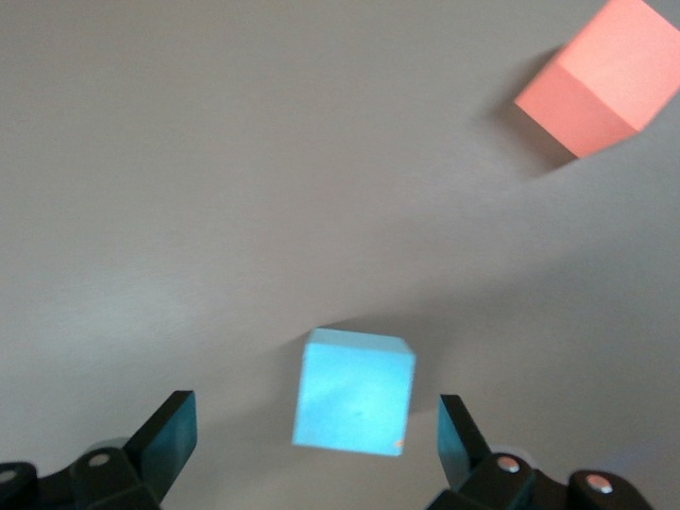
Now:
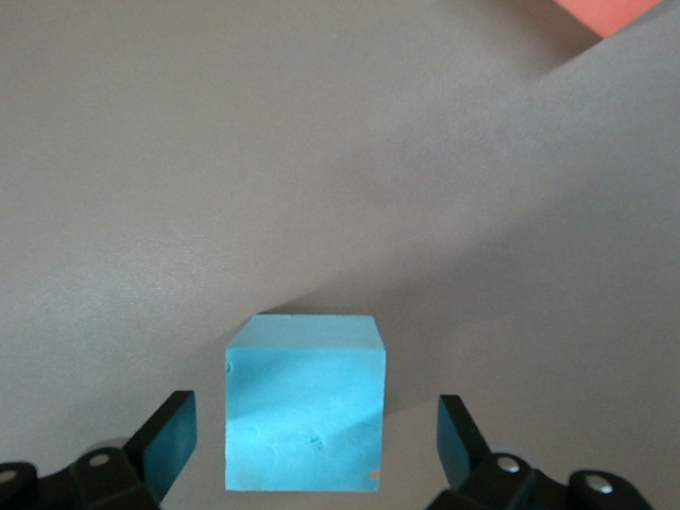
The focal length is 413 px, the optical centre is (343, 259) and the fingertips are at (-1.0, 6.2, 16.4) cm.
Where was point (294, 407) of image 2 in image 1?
[346, 389]
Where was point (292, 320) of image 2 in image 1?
[344, 333]
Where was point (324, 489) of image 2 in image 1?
[362, 450]
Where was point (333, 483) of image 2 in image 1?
[368, 447]
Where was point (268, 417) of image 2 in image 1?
[327, 394]
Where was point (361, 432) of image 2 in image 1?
[391, 411]
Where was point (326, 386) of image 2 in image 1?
[370, 376]
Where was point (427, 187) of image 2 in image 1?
[447, 248]
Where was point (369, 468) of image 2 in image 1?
[395, 437]
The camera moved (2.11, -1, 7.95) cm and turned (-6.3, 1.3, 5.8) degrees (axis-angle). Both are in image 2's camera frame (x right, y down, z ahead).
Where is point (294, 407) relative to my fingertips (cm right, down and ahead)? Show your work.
Same point in image 1: (346, 389)
Lens distortion: small
With the camera's turn undone = (346, 389) rotated by (6.3, -1.3, -5.8) degrees = (347, 340)
Disparity in y = 340 − 407 = -67 px
Pixels from centre = 340 − 259 = 81 px
Depth = (focal length × move down − pixels from centre × move ahead) / disparity = (413 × (-1) − 81 × 7.95) / (-67) = (-413 − 643.95) / (-67) = -1056.95 / (-67) = 15.8 cm
Right of the camera = (x − centre x) × depth / focal length = (294 − 343) × 15.8 / 413 = -1.9 cm
Down from the camera = (y − centre y) × depth / focal length = (407 − 259) × 15.8 / 413 = 5.7 cm
From the fingertips = (right, down, depth) − fingertips = (-1.9, 5.7, 15.8) − (-1.0, 6.2, 16.4) = (-0.9, -0.5, -0.6) cm
Between the fingers? yes
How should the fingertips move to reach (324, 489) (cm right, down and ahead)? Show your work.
Same point in image 1: (362, 450)
Lens distortion: small
With the camera's turn undone = (362, 450) rotated by (6.3, -1.3, -5.8) degrees = (368, 395)
Disparity in y = 395 − 489 = -94 px
Pixels from centre = 395 − 259 = 136 px
Depth = (focal length × move down − pixels from centre × move ahead) / disparity = (413 × (-1) − 136 × 7.95) / (-94) = (-413 − 1081.2) / (-94) = -1494.2 / (-94) = 15.9 cm
Right of the camera = (x − centre x) × depth / focal length = (324 − 343) × 15.9 / 413 = -0.7 cm
Down from the camera = (y − centre y) × depth / focal length = (489 − 259) × 15.9 / 413 = 8.9 cm
From the fingertips = (right, down, depth) − fingertips = (-0.7, 8.9, 15.9) − (-1.0, 6.2, 16.4) = (0.3, 2.7, -0.5) cm
Between the fingers? no
